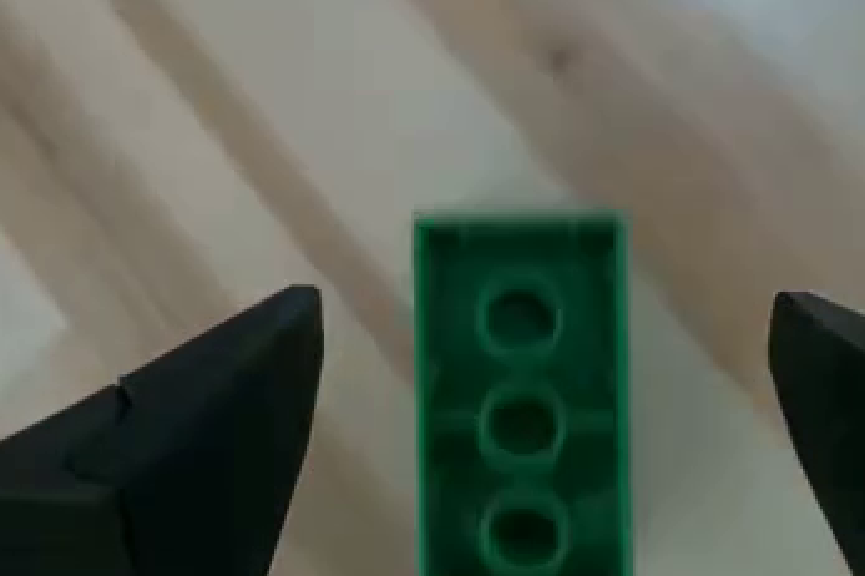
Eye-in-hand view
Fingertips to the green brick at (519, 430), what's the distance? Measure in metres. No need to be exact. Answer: I'd put it at 0.02 m.
